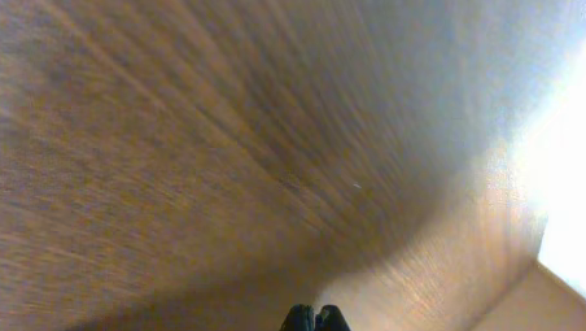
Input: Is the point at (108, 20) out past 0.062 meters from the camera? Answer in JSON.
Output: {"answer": true}
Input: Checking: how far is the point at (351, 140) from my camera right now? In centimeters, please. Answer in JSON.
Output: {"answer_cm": 18.8}
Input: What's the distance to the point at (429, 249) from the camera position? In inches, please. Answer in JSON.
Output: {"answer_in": 13.8}
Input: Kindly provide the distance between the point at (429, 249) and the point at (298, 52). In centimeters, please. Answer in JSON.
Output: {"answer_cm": 26.5}
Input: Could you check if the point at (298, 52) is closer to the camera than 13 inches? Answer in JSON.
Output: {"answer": true}
